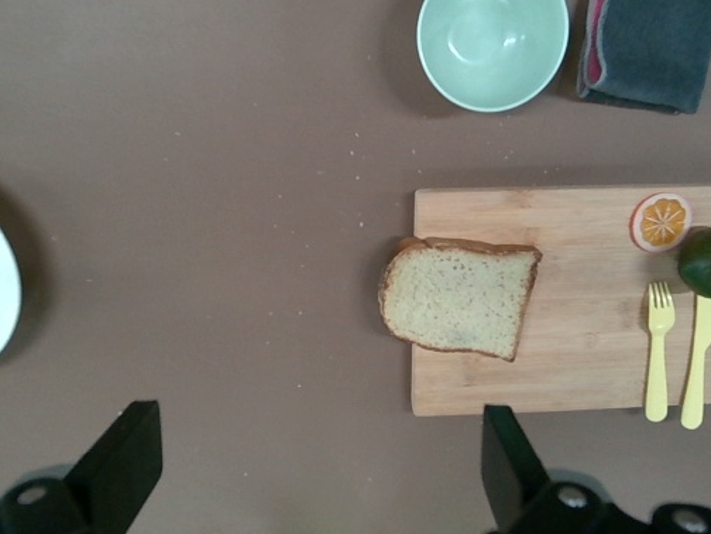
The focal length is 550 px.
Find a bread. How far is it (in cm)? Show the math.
Pixel: (452, 294)
Edges: (382, 283), (527, 304)
Size in pixels = sqrt((527 - 382)**2 + (304 - 283)**2) = 147 px
True size ~ 14.0 cm
Distance from the camera = focal length * true size / size in pixels = 550 * 14.0 / 147 = 52.4 cm
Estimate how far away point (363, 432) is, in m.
0.586
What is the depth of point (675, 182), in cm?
52.2
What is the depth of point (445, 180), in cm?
51.5
